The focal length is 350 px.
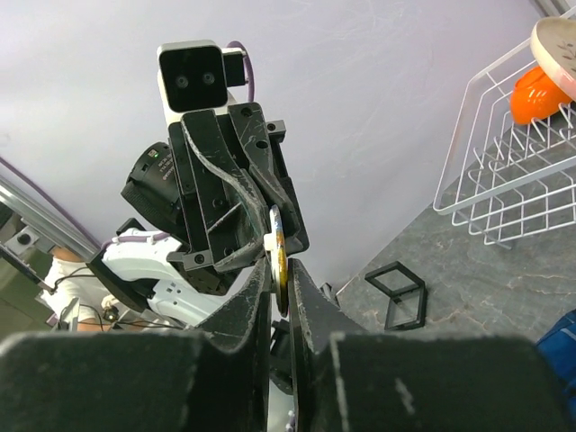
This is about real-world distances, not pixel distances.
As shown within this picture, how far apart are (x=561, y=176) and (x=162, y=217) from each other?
1.734ft

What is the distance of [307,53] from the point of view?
700 millimetres

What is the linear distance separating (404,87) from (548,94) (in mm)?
252

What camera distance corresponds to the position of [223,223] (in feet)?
0.671

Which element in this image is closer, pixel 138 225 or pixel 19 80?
pixel 138 225

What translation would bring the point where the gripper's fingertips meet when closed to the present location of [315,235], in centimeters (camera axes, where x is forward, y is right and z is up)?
(66.8, 6.9, -2.2)

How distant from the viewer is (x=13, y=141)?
2.357 feet

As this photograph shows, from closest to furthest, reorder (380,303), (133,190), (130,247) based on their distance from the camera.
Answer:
(133,190) < (130,247) < (380,303)

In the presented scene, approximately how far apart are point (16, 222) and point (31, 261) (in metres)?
0.088

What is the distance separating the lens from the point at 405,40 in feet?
2.298

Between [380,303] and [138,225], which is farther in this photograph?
[380,303]

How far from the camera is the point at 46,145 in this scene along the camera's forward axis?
72.5 centimetres

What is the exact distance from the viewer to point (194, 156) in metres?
0.218

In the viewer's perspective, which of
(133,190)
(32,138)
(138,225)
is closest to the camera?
(133,190)

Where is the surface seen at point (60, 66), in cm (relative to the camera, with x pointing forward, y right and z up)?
(68.1, -44.2, 29.6)

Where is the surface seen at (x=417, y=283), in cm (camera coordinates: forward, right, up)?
(55.9, 20.8, -10.5)

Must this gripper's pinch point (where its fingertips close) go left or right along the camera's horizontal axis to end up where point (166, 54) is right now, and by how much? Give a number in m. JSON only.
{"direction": "left", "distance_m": 0.074}

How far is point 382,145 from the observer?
760 millimetres

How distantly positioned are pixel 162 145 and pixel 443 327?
16.90 inches

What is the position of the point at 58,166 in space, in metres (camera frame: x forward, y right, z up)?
(0.738, -0.483, 0.108)

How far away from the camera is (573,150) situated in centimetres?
49.8

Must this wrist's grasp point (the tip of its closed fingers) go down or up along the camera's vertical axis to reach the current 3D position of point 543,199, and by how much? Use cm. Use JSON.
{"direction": "up", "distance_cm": 4.6}

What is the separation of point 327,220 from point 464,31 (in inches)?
18.82

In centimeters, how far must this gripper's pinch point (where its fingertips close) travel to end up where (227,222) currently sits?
6.6

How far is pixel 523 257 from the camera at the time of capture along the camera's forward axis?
0.460 metres

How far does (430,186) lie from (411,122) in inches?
5.91
